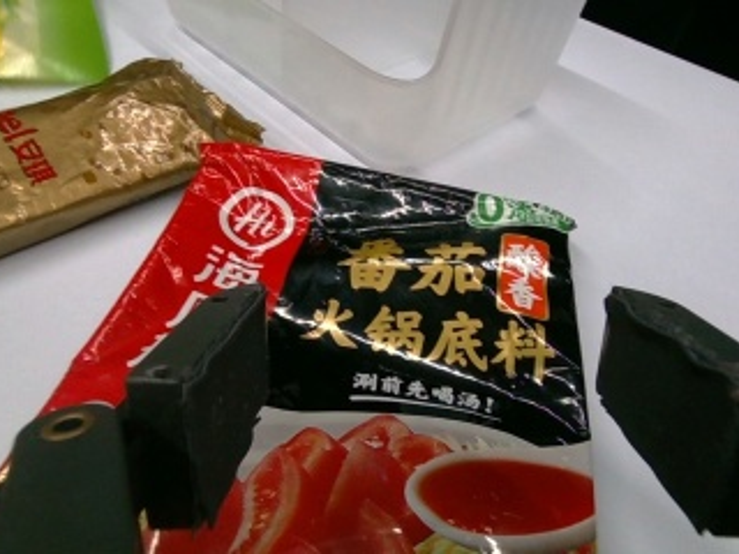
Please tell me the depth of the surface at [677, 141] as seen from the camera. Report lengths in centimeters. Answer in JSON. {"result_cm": 28.1}
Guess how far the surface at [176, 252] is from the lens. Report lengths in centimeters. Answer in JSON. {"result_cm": 16.6}
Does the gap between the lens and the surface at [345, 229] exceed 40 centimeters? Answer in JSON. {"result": false}
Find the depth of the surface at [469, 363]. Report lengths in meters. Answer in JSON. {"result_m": 0.149}
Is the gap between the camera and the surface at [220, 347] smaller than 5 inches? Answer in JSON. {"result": true}
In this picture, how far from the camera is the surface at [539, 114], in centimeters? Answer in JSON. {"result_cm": 28.8}
